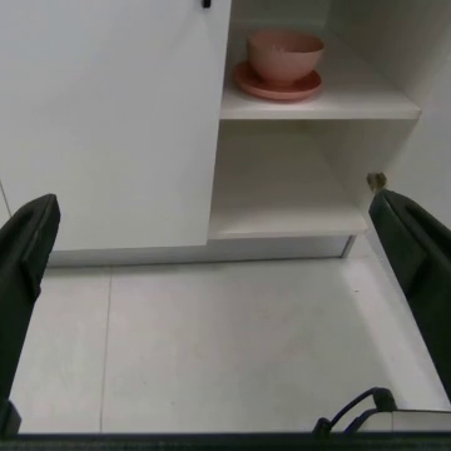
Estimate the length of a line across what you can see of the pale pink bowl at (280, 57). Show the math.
True size ≈ 12.1 cm
Edge pixels: (248, 55), (317, 60)
Apparent size = √((317 − 248)² + (60 − 55)²) = 69 px
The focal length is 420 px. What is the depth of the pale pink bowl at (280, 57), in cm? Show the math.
Distance = focal length × true size / apparent size = 420 × 12.1 / 69 = 73.7 cm
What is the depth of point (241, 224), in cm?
90.8
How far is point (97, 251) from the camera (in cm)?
89.2
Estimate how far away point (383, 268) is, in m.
0.957
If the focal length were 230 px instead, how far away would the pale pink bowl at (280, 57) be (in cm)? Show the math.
Distance = focal length × true size / apparent size = 230 × 12.1 / 69 = 40.3 cm
